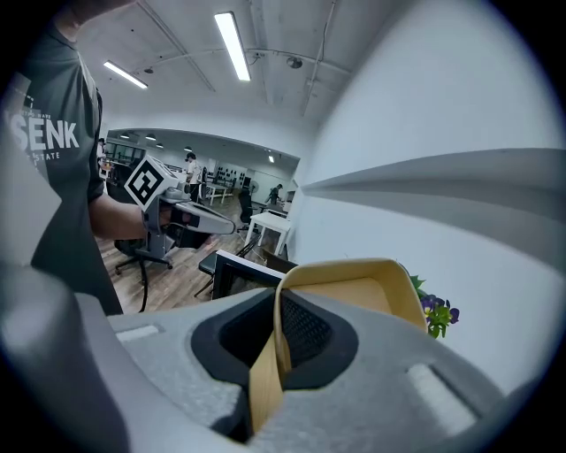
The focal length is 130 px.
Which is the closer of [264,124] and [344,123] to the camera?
[344,123]

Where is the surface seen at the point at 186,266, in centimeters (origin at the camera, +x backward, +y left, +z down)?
(-150.4, 125.5, 55.5)

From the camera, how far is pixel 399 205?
1.678ft

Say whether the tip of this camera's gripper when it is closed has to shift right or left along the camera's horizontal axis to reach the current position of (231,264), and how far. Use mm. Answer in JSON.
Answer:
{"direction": "left", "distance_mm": 163}

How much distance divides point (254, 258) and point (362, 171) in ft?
7.138

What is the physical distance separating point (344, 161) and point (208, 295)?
6.002 feet

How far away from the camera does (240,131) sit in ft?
8.752

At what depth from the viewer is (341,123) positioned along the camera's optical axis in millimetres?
1131

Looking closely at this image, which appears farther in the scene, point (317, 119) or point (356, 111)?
point (317, 119)

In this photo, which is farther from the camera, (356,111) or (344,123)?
(344,123)

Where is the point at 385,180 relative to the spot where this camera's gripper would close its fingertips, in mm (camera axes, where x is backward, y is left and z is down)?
(-521, -587, -298)

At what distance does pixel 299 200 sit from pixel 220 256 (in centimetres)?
271.4

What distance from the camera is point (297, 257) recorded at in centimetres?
197.3

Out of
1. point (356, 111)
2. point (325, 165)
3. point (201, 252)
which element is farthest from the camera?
point (201, 252)

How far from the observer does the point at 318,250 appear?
1321 mm

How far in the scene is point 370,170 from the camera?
1.880ft

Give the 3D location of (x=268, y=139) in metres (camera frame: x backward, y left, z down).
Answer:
(-2.733, 0.304, -1.924)

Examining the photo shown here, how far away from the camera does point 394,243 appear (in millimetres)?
489

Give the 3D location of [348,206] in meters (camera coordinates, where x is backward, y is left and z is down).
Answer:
(-1.003, -0.527, -0.143)

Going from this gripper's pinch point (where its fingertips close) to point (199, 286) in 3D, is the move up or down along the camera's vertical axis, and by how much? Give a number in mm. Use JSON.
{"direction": "down", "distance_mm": 662}

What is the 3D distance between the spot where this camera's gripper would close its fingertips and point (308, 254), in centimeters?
154.5

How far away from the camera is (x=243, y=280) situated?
0.435 m

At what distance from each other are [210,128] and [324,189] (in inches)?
120.25

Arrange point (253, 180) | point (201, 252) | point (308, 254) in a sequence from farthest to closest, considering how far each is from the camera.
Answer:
point (253, 180), point (201, 252), point (308, 254)

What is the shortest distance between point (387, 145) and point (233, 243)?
8.714 feet

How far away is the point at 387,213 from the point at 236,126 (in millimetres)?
3427

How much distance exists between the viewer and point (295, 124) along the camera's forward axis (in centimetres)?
265.0
